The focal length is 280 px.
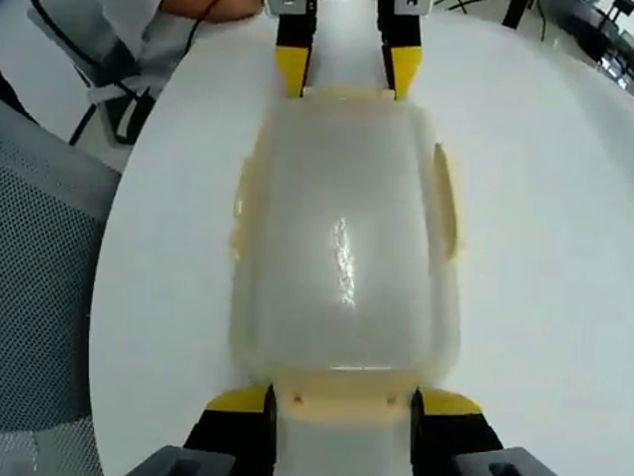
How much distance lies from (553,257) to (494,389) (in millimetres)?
94

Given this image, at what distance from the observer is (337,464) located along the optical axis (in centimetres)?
10.3

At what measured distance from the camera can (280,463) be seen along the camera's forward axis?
105 mm

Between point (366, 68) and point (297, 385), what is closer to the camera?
point (297, 385)

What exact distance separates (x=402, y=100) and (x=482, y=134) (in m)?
0.064

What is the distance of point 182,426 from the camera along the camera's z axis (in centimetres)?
11.4

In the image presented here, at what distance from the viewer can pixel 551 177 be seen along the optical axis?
0.518ft

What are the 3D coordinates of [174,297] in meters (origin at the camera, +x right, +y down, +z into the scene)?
(-0.081, 0.032, 0.142)

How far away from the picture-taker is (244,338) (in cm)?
12.8

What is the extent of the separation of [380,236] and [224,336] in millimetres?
94

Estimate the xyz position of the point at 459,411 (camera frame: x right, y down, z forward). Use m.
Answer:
(0.049, 0.060, 0.075)

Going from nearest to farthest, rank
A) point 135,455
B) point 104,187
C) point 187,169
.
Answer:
point 135,455
point 187,169
point 104,187

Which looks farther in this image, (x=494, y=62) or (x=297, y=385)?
(x=494, y=62)

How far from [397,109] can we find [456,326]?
146 mm

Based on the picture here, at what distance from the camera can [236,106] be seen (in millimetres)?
197

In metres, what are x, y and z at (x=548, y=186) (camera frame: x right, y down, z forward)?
(0.170, -0.044, 0.155)

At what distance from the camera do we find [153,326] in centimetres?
13.6

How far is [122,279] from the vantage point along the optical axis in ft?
0.490

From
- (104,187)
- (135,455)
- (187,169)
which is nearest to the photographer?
(135,455)

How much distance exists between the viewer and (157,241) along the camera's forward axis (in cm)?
15.7

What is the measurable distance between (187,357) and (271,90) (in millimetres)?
196

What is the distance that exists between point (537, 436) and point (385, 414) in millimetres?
104

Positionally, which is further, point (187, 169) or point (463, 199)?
point (187, 169)
